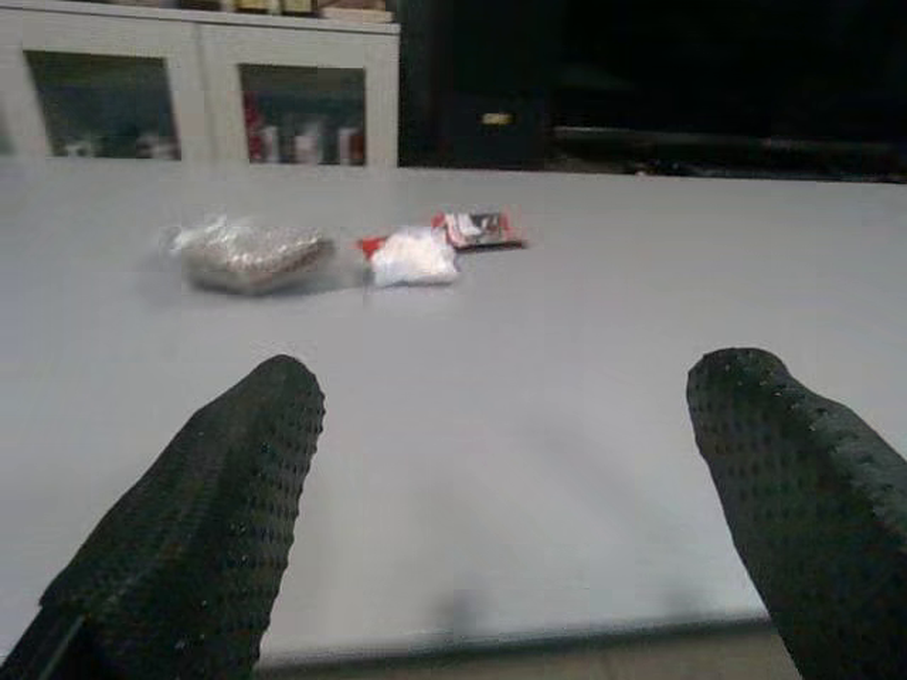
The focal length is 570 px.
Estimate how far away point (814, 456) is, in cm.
7.0
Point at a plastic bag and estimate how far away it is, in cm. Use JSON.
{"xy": [228, 254], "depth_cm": 38.3}
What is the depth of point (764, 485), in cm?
7.9
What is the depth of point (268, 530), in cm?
7.6
